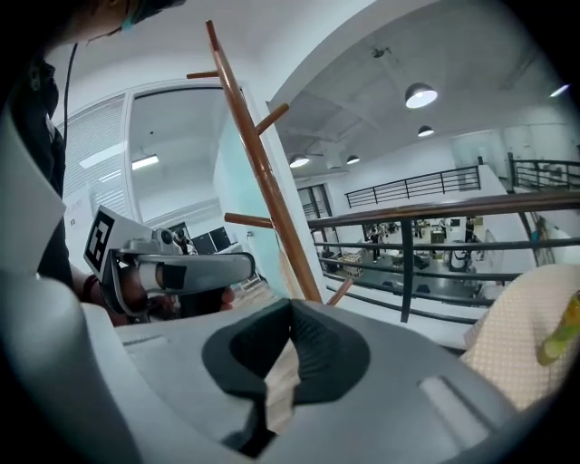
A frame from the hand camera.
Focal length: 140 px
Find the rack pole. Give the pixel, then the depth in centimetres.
(264, 182), 22 centimetres
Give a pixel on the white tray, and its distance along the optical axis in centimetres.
I can't answer that: there isn't a white tray in the photo.
